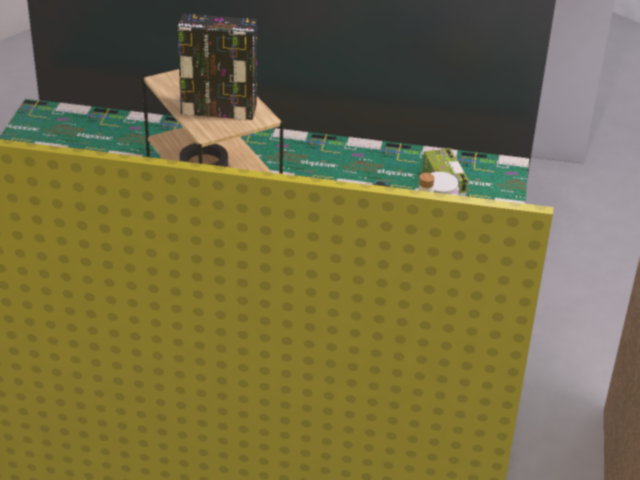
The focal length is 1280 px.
Looking at this photo, what's the depth of the spot at <168, 95>? In feet, please. Answer in a sentence.
=> Seen from the camera, the spot at <168, 95> lies at a depth of 9.0 feet.
does the spot at <264, 51> sit closer to the lens than the box near <217, 66> does
=> no
the depth at the spot at <220, 6>? In feet, please. Answer in a sentence.
=> Looking through the camera, the spot at <220, 6> is about 10.4 feet away.
Could you work out the distance between the box near <217, 66> and the spot at <187, 153>? In feet, please. Answer in a sentence.
=> Taking depth into account, the box near <217, 66> and the spot at <187, 153> are 0.9 feet apart.
What's the range from the camera to the spot at <452, 177>? In feet, please. Answer in a sentence.
=> The camera is separated from the spot at <452, 177> by 9.3 feet.
In this picture, how far from the camera is the spot at <187, 153>? In feet, please. Answer in a sentence.
=> Measured from the camera, the spot at <187, 153> is 9.2 feet away.
is the spot at <310, 146> nearer to camera compared to the spot at <215, 114>
=> no
What's the length of the vector from the spot at <220, 6> to the spot at <215, 114>? In feet, please. Answer in a sentence.
=> The segment joining the spot at <220, 6> and the spot at <215, 114> has a length of 2.0 feet.
